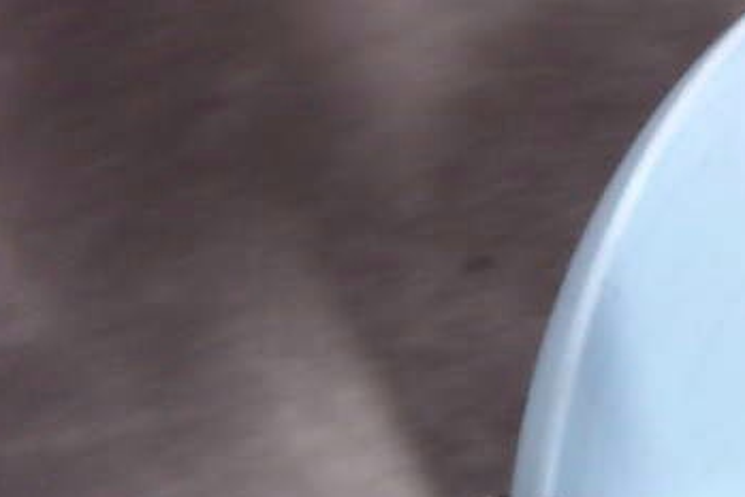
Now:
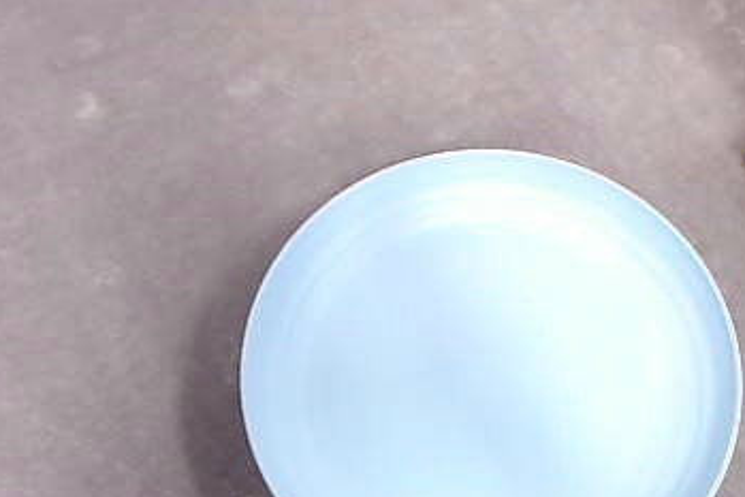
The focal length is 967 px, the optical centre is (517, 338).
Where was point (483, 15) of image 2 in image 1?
out of view
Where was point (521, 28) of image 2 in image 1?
out of view
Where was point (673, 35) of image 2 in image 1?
out of view
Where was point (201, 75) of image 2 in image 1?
out of view
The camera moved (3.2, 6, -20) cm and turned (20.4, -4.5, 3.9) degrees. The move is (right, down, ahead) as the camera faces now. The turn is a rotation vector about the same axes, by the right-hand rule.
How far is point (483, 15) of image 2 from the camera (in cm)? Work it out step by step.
Same point in image 1: out of view, so can't triangulate
Estimated depth ~ 49.5 cm
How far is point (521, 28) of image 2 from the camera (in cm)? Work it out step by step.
Same point in image 1: out of view, so can't triangulate
Estimated depth ~ 49.3 cm
